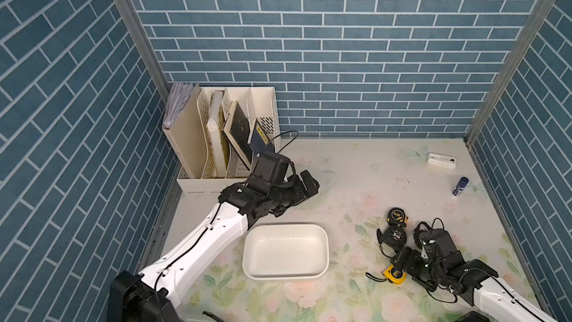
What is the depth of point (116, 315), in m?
0.419
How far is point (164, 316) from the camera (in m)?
0.400
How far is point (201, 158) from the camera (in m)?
1.048
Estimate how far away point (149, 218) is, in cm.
99.9
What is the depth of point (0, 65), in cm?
52.3
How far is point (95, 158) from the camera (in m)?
0.747
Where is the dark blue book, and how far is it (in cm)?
(262, 146), 108.1 cm
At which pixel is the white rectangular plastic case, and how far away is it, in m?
(445, 161), 1.139 m
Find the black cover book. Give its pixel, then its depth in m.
(237, 130), 1.009 m
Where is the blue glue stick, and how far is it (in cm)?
(463, 181), 99.2 cm
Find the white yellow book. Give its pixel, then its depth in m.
(218, 126), 0.900 m
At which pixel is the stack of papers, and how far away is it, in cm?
(180, 93), 94.4 cm
